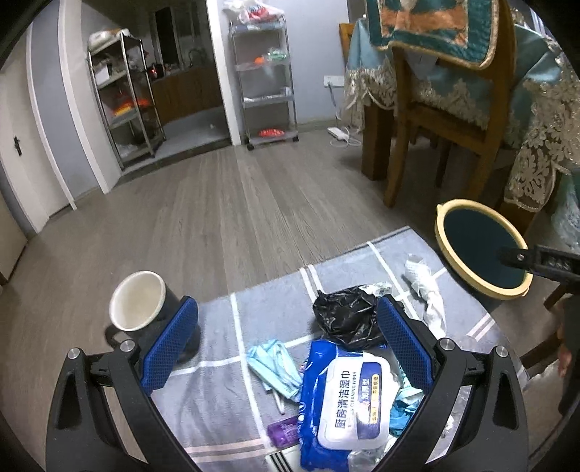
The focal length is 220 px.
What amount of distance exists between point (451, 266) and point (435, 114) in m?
0.47

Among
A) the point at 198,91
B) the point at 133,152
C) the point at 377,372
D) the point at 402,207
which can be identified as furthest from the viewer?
the point at 198,91

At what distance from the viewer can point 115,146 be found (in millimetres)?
1443

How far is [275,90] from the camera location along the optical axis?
4.086 ft

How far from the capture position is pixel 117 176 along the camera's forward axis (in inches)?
59.07

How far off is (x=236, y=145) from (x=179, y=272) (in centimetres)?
112.6

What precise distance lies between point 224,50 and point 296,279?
1.46 meters

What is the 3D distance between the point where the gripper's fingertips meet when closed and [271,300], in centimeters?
20.2

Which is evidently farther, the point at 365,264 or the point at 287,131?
the point at 287,131

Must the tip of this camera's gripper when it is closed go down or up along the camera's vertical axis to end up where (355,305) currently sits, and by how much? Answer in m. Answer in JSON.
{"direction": "down", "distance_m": 0.037}

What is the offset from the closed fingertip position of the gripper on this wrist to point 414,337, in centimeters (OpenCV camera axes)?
(5.1, 0.5, -5.9)

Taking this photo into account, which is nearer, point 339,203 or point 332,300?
point 332,300

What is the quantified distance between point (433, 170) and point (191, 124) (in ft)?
8.72

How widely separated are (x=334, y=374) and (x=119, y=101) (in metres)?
2.46

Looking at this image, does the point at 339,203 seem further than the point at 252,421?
Yes

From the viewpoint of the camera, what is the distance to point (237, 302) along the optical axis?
0.32 m

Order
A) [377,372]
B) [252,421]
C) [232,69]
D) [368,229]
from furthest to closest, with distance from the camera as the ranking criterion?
[232,69], [368,229], [252,421], [377,372]

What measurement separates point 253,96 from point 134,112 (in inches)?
42.88

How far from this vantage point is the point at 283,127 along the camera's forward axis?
142.9cm

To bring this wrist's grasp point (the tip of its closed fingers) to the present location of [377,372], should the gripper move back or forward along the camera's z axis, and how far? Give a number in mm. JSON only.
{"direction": "forward", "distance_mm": 44}

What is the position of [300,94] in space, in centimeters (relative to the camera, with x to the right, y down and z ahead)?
(9.4, -102.1, 137.3)

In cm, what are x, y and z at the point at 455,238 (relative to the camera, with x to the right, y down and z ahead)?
(40.9, 0.2, 43.1)

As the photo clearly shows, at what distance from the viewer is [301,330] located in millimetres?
284

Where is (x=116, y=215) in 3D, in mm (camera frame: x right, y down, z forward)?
(-1004, -126, 1032)

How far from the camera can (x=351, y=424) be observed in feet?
0.45

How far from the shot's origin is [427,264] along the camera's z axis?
0.33 m

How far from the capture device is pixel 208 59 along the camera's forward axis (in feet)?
8.17
